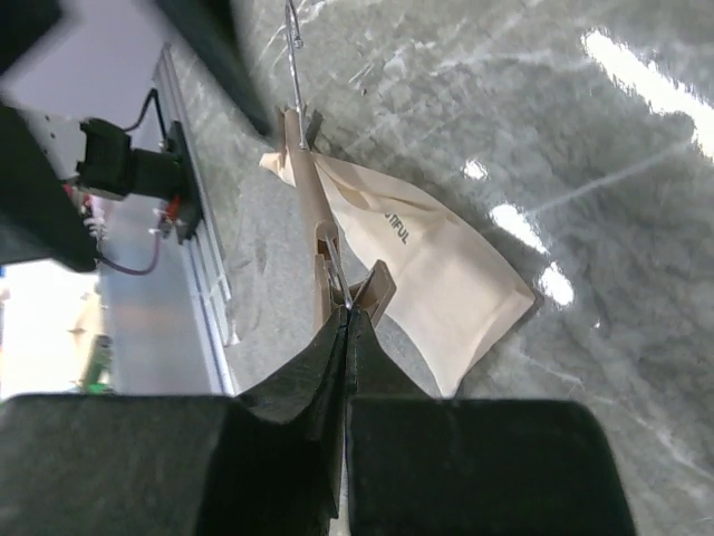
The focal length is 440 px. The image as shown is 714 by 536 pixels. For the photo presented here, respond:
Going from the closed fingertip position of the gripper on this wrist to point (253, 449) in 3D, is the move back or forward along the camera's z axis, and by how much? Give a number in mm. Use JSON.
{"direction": "back", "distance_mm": 108}

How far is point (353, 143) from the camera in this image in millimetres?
334

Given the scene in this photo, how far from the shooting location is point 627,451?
18.0 cm

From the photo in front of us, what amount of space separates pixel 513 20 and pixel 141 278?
714 millimetres

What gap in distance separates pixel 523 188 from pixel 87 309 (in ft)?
5.248

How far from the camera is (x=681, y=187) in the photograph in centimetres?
17.3

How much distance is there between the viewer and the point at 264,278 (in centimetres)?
41.9

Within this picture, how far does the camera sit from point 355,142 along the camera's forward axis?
1.090 feet

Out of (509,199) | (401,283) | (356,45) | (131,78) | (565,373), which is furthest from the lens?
(131,78)

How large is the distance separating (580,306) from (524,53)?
0.135m

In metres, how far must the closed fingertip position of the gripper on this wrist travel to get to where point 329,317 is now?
0.015

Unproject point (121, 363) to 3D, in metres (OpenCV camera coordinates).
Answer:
(-0.458, 0.183, 0.816)

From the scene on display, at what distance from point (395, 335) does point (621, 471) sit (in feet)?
0.465

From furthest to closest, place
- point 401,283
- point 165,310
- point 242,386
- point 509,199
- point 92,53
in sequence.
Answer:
1. point 92,53
2. point 165,310
3. point 242,386
4. point 401,283
5. point 509,199

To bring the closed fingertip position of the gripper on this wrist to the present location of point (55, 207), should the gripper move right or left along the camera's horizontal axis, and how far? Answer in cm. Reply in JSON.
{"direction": "left", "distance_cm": 9.0}

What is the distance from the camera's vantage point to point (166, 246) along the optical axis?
65.4cm

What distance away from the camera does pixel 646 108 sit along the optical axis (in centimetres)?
18.4

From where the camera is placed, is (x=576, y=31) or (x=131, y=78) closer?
(x=576, y=31)

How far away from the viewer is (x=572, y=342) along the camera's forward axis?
20.0cm

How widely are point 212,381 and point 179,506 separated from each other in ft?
1.647

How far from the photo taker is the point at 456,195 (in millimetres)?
256

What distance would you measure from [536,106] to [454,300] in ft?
0.361

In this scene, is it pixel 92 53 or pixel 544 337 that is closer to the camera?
pixel 544 337

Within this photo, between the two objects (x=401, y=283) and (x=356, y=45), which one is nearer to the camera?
(x=401, y=283)

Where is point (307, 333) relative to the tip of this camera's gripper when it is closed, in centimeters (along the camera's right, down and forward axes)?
(-4.2, 3.7, 20.9)

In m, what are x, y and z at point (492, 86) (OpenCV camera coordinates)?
(0.071, -0.100, 0.243)

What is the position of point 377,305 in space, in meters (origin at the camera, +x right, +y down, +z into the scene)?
(0.004, 0.014, 0.153)
